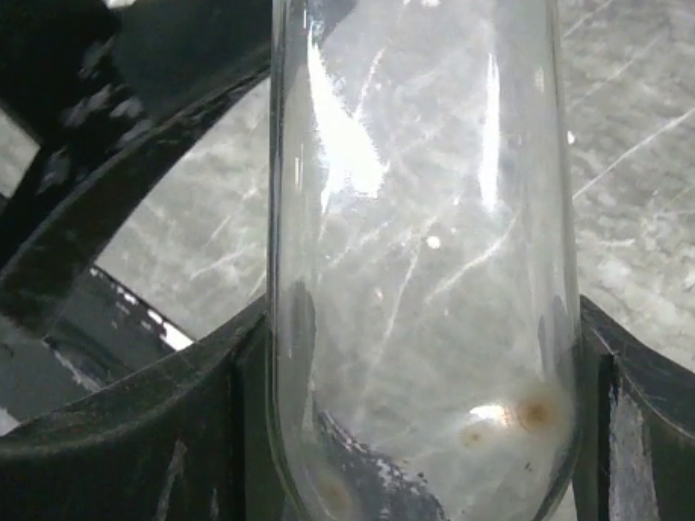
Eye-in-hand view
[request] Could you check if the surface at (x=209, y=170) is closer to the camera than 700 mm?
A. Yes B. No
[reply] A
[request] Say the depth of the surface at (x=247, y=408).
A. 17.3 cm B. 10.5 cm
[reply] B
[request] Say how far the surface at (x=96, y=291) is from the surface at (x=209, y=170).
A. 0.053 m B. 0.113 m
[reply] B
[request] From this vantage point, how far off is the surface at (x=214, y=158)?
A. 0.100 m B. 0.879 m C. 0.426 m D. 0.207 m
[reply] C
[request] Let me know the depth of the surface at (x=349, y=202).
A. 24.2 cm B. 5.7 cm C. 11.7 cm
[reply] C
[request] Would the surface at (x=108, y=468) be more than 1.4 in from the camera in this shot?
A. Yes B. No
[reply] A
